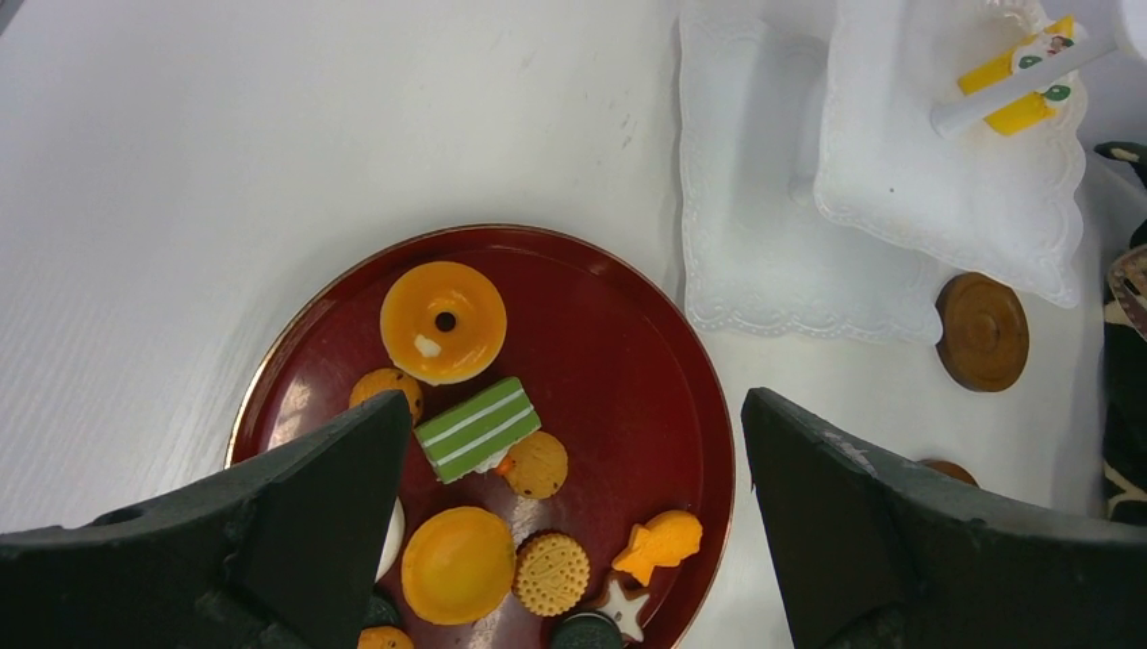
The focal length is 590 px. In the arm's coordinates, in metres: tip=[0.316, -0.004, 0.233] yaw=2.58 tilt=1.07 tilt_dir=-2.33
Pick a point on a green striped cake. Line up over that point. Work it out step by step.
Green striped cake: pixel (478, 427)
Going straight down, the gripper lands at: (463, 408)
Offset right in the image ≈ 0.009 m
Offset up in the image ≈ -0.010 m
Image right, in the arm's axes = (cos(yaw), sin(yaw)) = (cos(2.58), sin(2.58)) = (-0.846, 0.533)
Image up, in the arm's axes = (-sin(yaw), cos(yaw)) = (-0.533, -0.846)
Move = offset right * image right + offset up * image up = 0.009 * (-0.846, 0.533) + (-0.010) * (-0.533, -0.846) = (-0.002, 0.013) m
New position = tip + move = (0.316, -0.004) + (-0.002, 0.013) = (0.314, 0.009) m
Length of the move = sqrt((-0.002)^2 + 0.013^2) = 0.013 m
Lined up before moving (within 0.02 m)? 0.013 < 0.02, so yes
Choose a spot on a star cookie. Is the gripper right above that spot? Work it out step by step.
Star cookie: pixel (626, 610)
Going straight down, the gripper lands at: (463, 408)
Offset right in the image ≈ 0.108 m
Offset up in the image ≈ -0.127 m
Image right, in the arm's axes = (cos(yaw), sin(yaw)) = (cos(2.58), sin(2.58)) = (-0.846, 0.533)
Image up, in the arm's axes = (-sin(yaw), cos(yaw)) = (-0.533, -0.846)
Move = offset right * image right + offset up * image up = 0.108 * (-0.846, 0.533) + (-0.127) * (-0.533, -0.846) = (-0.024, 0.165) m
New position = tip + move = (0.316, -0.004) + (-0.024, 0.165) = (0.292, 0.161) m
Length of the move = sqrt((-0.024)^2 + 0.165^2) = 0.167 m
Lined up (within 0.02 m)? 0.167 >= 0.02, so no
